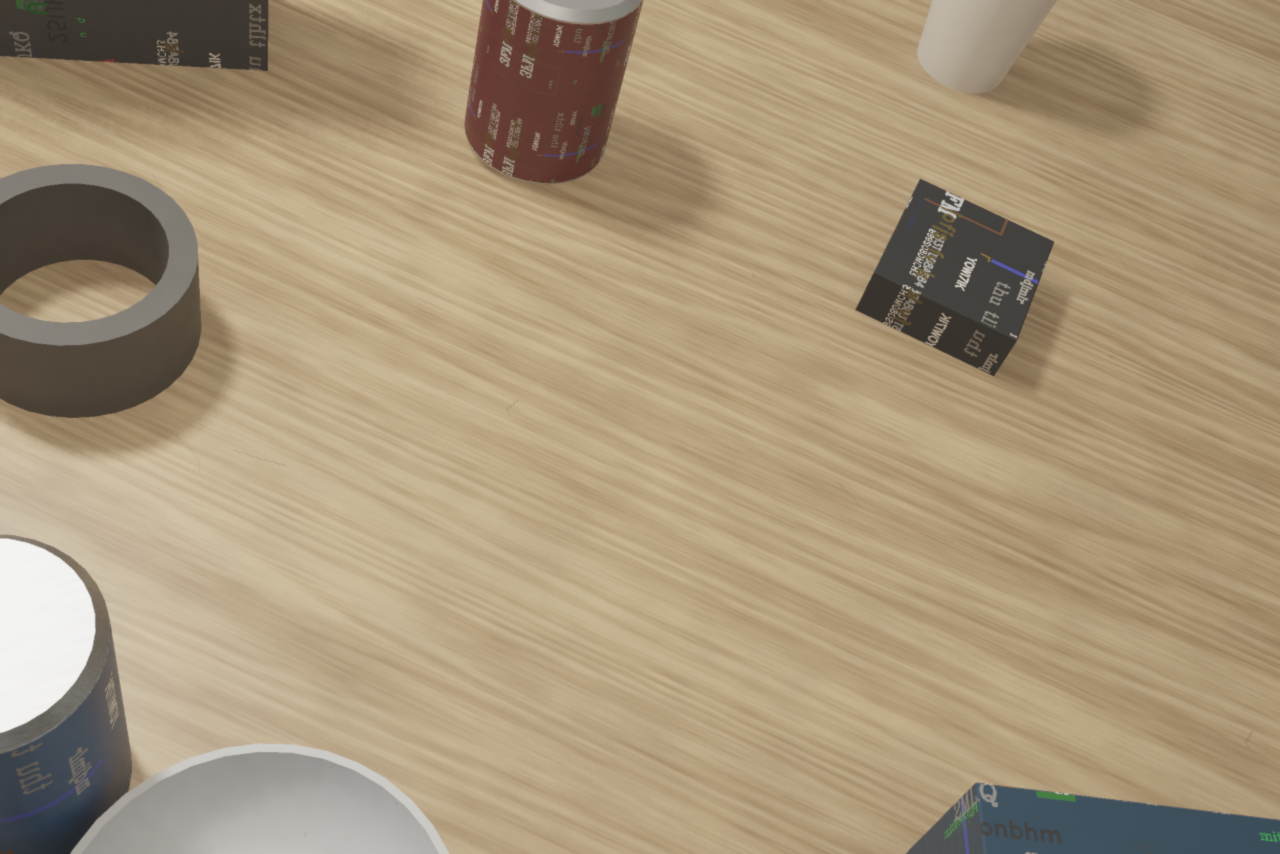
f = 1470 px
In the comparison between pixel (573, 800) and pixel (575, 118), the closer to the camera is pixel (573, 800).
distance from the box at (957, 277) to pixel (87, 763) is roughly 0.460 metres
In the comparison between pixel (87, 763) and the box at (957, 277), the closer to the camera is pixel (87, 763).
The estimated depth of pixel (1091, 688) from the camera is 0.634 metres.
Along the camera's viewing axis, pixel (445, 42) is 0.793 metres out.
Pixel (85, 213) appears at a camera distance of 0.634 metres.
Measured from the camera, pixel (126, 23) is 0.714 metres away.
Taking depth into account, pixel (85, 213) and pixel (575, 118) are 0.228 metres apart.
